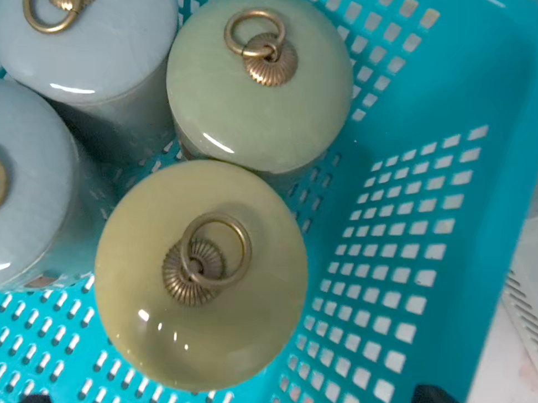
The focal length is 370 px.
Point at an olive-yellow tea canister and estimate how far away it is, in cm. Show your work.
Location: (198, 326)
Opposite edges: (98, 250), (304, 301)
Apparent size = √((304 − 98)² + (301 − 250)²) = 212 px
Physical size ≈ 7.8 cm
Distance = focal length × physical size / apparent size = 370 × 7.8 / 212 = 13.6 cm
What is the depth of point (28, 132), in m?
0.142
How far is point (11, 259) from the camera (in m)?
0.136
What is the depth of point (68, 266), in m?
0.175
